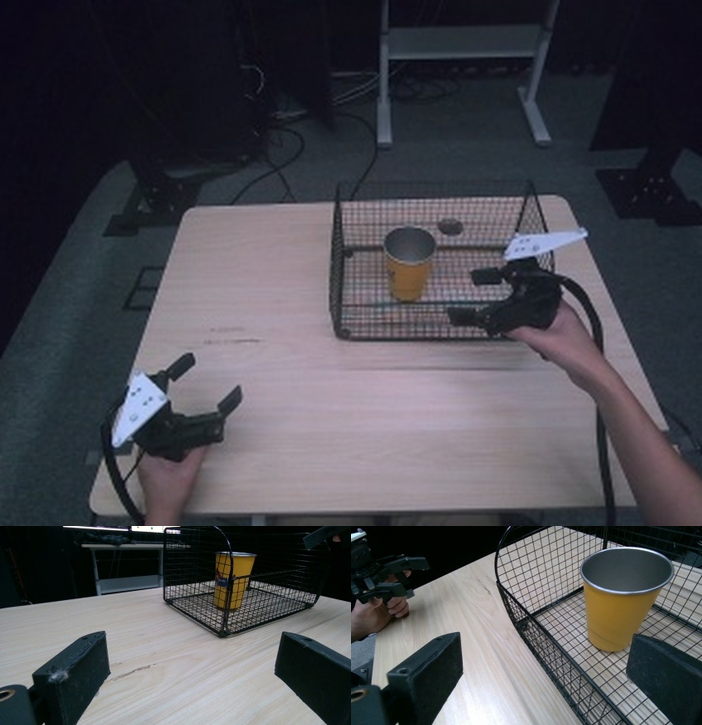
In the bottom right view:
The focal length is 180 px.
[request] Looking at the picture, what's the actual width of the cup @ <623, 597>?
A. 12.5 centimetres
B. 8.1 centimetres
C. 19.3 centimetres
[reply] B
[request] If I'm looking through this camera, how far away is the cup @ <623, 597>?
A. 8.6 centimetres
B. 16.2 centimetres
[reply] B
